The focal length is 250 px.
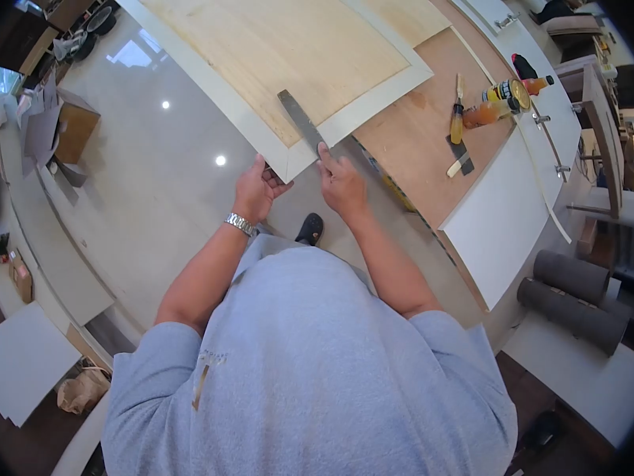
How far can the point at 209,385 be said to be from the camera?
0.164m

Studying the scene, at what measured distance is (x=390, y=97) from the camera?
0.459m

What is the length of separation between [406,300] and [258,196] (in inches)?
11.94

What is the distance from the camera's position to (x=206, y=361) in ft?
0.619

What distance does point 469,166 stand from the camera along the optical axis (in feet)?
1.782

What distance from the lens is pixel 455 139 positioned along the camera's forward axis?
1.695 ft

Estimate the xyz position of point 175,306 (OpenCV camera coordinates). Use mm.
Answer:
(-199, 97, 295)

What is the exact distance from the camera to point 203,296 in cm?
32.9

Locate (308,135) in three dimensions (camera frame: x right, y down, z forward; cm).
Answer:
(-1.6, -20.0, 44.7)

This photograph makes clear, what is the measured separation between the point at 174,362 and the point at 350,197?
0.367 meters

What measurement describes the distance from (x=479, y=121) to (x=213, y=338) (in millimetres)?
689

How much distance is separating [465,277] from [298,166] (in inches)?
21.08

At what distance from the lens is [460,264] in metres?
0.574

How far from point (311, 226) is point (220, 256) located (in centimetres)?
89.9

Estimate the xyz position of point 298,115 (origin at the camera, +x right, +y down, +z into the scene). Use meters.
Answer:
(-0.034, -0.239, 0.435)

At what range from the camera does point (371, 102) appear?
0.456 meters

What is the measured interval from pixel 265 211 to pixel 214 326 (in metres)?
0.257

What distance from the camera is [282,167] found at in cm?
46.7
